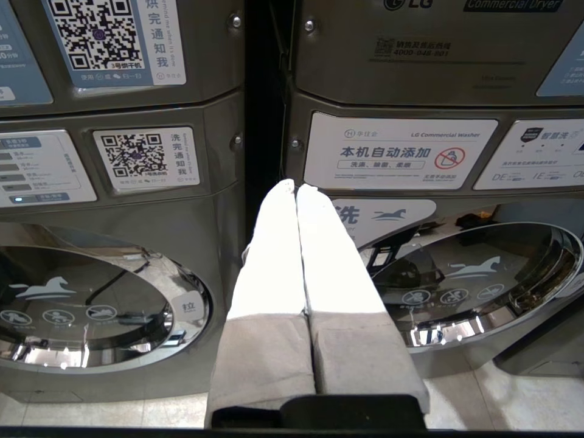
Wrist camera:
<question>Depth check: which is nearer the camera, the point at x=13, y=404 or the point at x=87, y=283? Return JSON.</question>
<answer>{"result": "point at x=87, y=283"}</answer>
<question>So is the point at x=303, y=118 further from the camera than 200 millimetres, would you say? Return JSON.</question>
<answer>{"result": true}</answer>
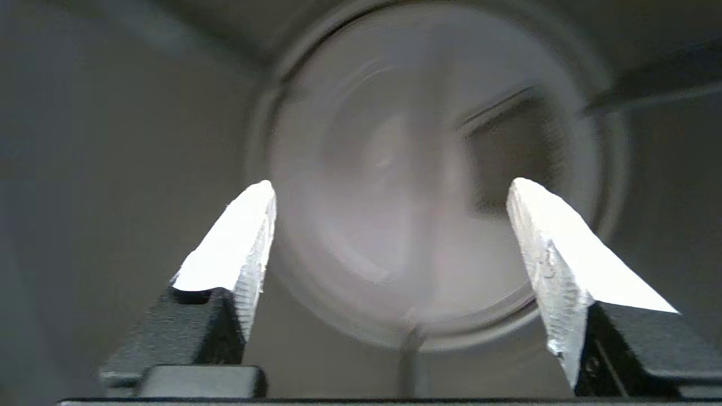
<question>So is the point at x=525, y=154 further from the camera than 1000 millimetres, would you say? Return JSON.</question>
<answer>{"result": false}</answer>
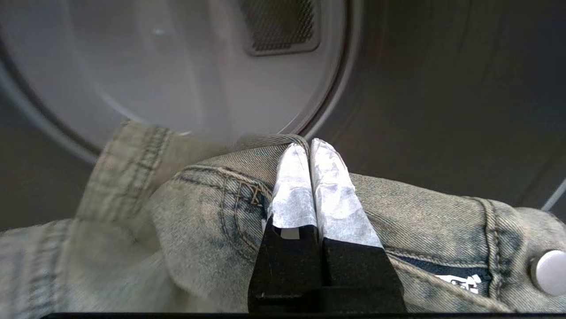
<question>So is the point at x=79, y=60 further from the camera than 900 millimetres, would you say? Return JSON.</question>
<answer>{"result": false}</answer>
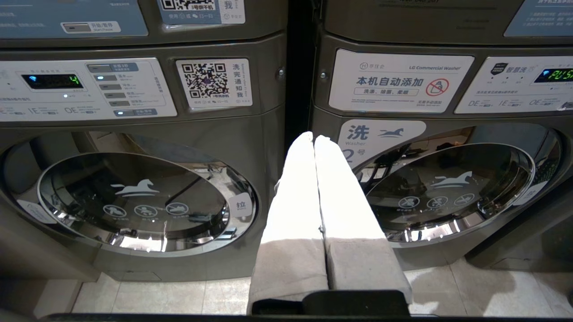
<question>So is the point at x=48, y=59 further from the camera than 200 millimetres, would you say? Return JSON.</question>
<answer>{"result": true}</answer>
